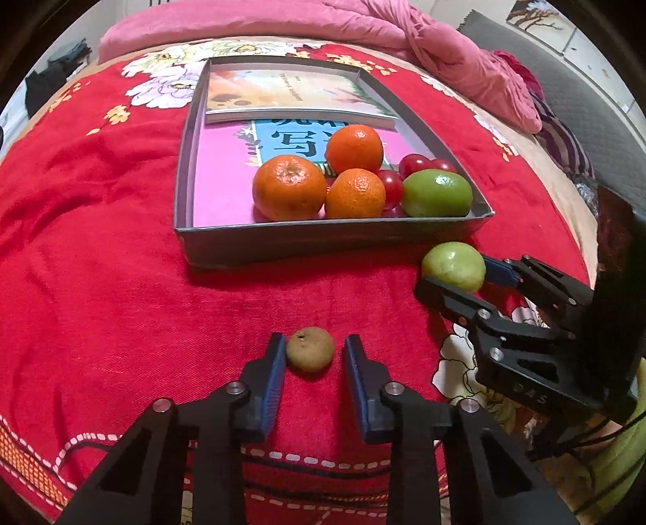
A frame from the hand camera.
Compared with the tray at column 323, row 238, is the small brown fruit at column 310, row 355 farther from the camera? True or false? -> False.
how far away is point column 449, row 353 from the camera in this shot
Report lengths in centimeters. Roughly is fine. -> 14 cm or so.
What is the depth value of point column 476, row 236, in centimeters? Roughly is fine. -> 19 cm, roughly.
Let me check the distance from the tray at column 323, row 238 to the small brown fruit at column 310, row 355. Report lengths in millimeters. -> About 60 mm.
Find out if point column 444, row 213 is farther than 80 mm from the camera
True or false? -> True.
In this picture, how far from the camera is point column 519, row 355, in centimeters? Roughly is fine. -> About 8 cm.
